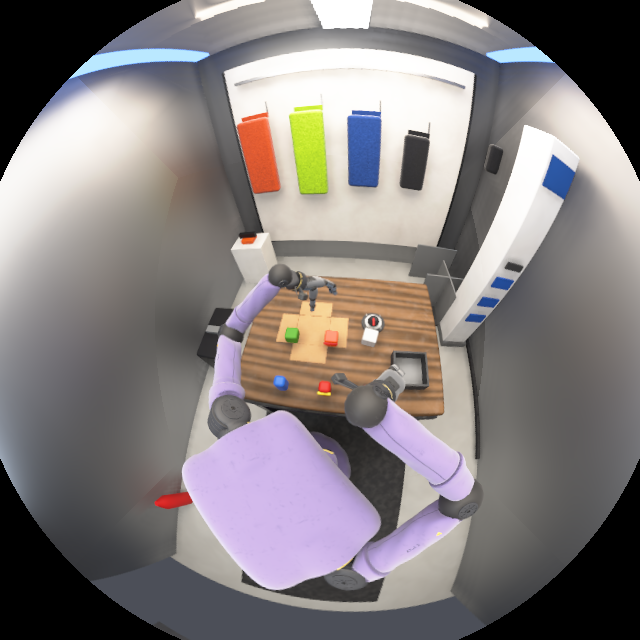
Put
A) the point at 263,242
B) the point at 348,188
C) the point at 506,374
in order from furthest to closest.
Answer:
the point at 263,242 → the point at 348,188 → the point at 506,374

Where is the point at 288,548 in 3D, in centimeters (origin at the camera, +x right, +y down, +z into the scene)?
(-6.3, 45.5, 23.5)

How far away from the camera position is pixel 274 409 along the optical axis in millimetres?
1179

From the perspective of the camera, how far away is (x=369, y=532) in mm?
270

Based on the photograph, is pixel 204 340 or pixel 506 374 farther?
pixel 204 340

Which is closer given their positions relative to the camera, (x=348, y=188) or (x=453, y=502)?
(x=453, y=502)

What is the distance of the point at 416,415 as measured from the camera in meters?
0.705

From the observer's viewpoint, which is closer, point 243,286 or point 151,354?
point 151,354

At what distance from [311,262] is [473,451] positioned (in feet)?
8.334

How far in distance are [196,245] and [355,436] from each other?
1.940 metres

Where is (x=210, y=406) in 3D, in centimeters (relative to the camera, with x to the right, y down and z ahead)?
(-28.6, 22.6, 46.6)

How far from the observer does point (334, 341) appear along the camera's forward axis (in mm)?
846

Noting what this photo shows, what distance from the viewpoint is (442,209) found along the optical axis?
5.159 ft

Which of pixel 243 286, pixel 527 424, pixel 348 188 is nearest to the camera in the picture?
pixel 527 424

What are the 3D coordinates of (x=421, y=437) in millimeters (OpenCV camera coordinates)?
(154, 178, 258)

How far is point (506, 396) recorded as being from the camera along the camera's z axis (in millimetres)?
996

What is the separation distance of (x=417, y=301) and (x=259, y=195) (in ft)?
5.696

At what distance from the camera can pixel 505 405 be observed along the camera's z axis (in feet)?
3.224

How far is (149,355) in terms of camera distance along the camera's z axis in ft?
3.451

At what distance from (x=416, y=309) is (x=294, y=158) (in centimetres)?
155.7

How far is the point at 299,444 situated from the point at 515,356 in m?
1.494

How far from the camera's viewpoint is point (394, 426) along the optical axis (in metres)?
0.271

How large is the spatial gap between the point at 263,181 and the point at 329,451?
1903 mm
